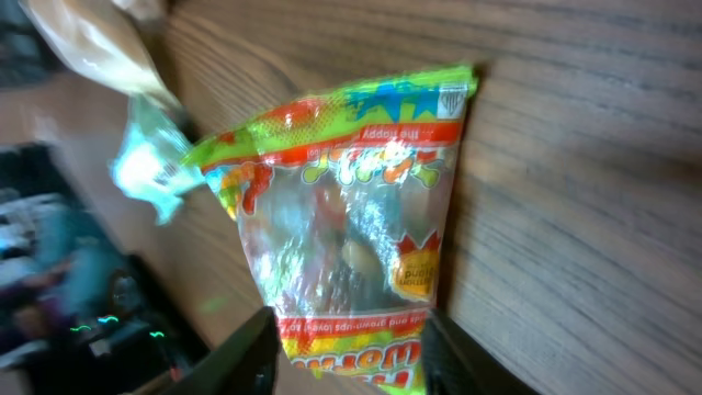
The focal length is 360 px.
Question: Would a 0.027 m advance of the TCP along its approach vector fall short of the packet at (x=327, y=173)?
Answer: Yep

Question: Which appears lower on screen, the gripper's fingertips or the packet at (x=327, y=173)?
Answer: The gripper's fingertips

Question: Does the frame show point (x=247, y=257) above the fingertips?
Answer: Yep

